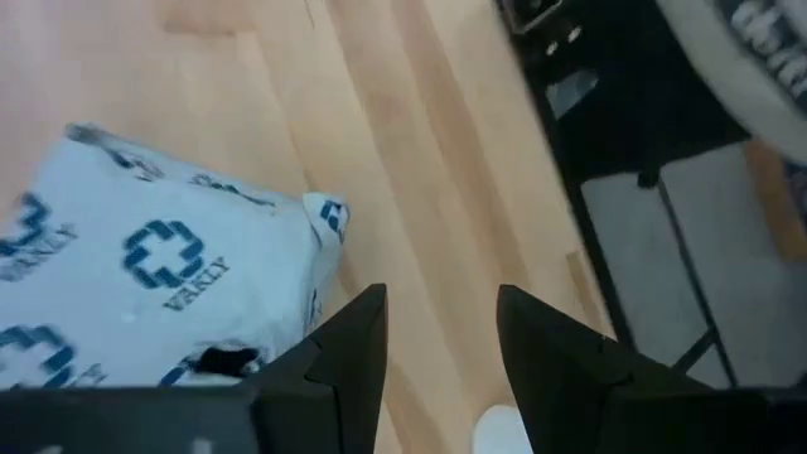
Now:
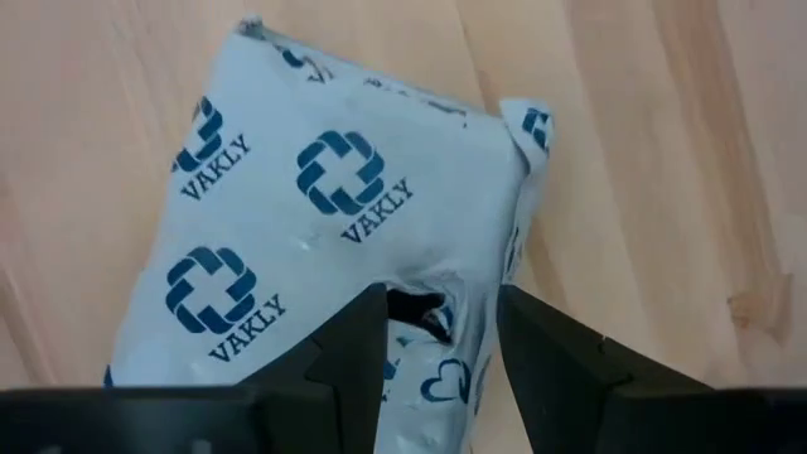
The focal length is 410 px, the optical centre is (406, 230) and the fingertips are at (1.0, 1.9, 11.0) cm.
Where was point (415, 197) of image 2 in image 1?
[231, 271]
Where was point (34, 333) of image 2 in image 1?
out of view
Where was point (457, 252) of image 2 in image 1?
[267, 313]
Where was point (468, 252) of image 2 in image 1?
[276, 313]
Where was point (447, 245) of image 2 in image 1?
[258, 308]
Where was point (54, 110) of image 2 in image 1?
out of view
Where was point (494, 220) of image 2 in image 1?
[297, 285]
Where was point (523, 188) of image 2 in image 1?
[317, 261]
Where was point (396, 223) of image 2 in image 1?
[214, 292]
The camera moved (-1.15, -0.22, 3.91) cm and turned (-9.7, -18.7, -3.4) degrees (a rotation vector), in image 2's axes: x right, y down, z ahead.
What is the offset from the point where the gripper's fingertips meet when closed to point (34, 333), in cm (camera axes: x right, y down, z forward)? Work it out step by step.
In image 1: out of view, so can't triangulate
Depth by eye ≈ 14.1 cm
Right of the camera ≈ -13.0 cm
Down from the camera ≈ 3.6 cm
From the fingertips = (right, down, depth) - fingertips = (-13.0, 3.6, 14.1) - (1.0, 1.9, 11.0) = (-14.0, 1.7, 3.1) cm
Between the fingers? no
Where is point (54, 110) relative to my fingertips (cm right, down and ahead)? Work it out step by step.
In image 1: out of view, so can't triangulate
Depth by eye ≈ 14.3 cm
Right of the camera ≈ -12.5 cm
Down from the camera ≈ -4.2 cm
From the fingertips = (right, down, depth) - fingertips = (-12.5, -4.2, 14.3) - (1.0, 1.9, 11.0) = (-13.5, -6.1, 3.3) cm
Between the fingers? no
